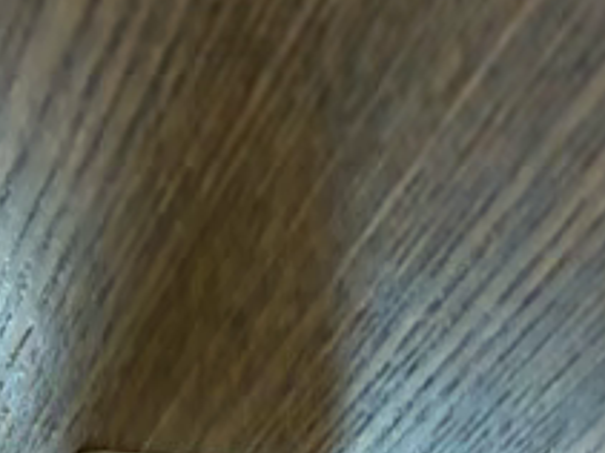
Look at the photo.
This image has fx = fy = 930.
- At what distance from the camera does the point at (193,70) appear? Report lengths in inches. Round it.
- The distance from the camera to the point at (193,70) is 3 inches.
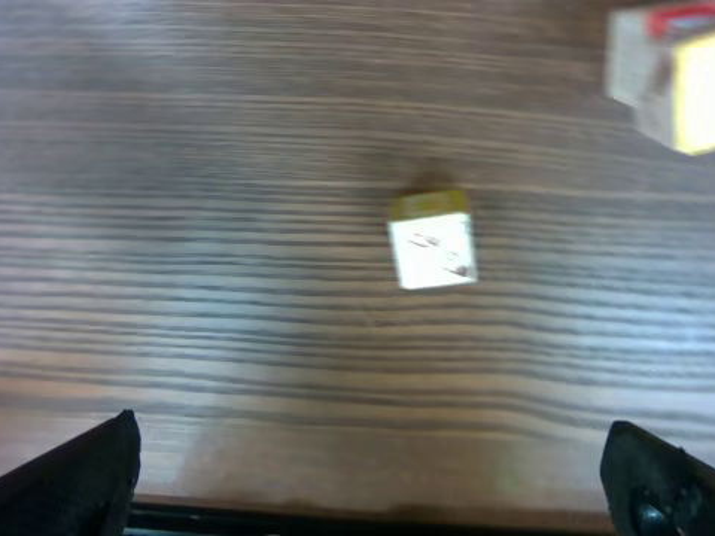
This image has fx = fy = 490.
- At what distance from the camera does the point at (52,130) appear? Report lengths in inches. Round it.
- The distance from the camera to the point at (52,130) is 9 inches.
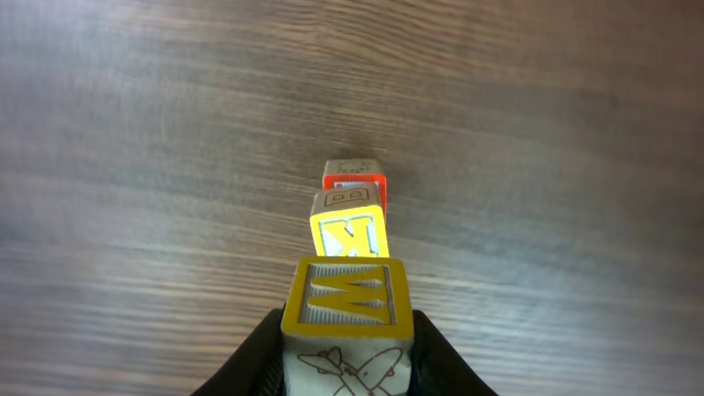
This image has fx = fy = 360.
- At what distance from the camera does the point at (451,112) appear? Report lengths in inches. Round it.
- The distance from the camera to the point at (451,112) is 7 inches.
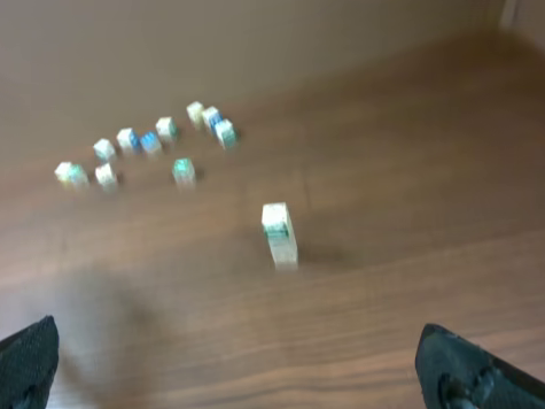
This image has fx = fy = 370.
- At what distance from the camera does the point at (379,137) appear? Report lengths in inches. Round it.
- The distance from the camera to the point at (379,137) is 26 inches.
